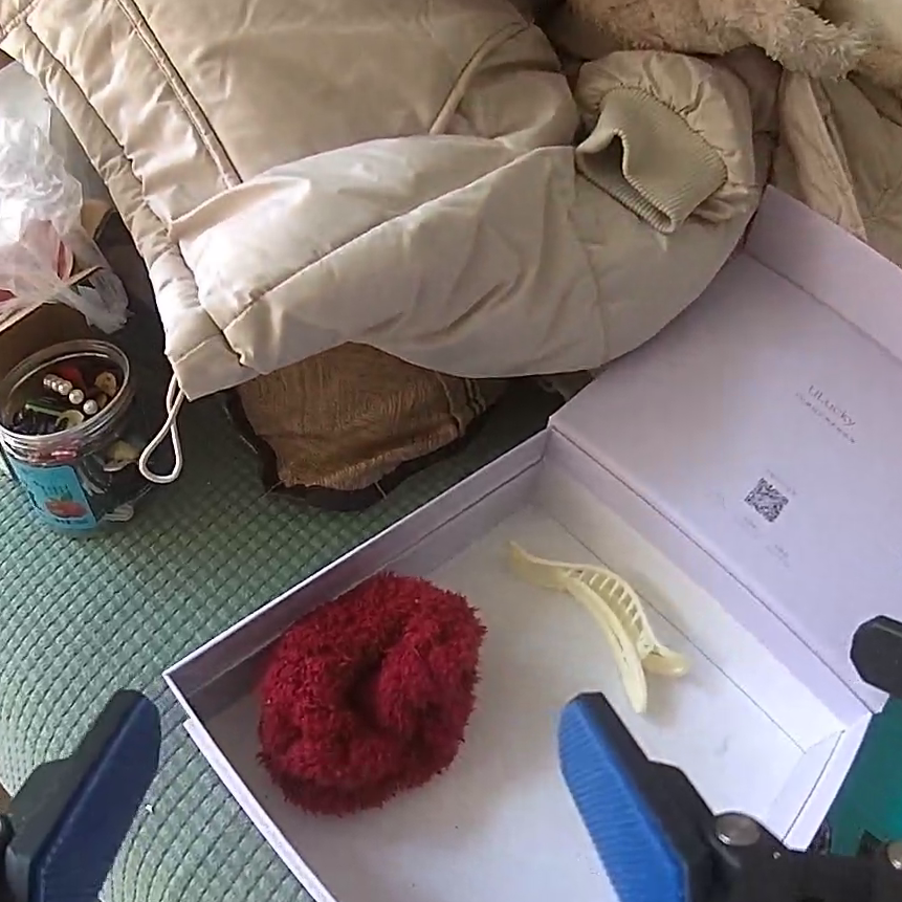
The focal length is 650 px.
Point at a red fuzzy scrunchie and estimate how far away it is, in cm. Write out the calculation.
Pixel: (372, 693)
Endpoints: (260, 758), (485, 631)
Size in pixels = √((485 - 260)² + (758 - 631)²) = 258 px
Physical size ≈ 10.3 cm
Distance = focal length × physical size / size in pixels = 650 × 10.3 / 258 = 25.9 cm
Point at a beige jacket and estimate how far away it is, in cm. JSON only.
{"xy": [372, 190], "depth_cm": 23.3}
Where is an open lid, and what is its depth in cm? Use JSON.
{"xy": [822, 410], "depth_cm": 29.5}
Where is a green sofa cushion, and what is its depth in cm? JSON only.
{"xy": [5, 577], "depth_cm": 31.8}
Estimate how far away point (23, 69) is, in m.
0.277
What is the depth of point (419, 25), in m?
0.248
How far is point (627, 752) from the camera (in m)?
0.093
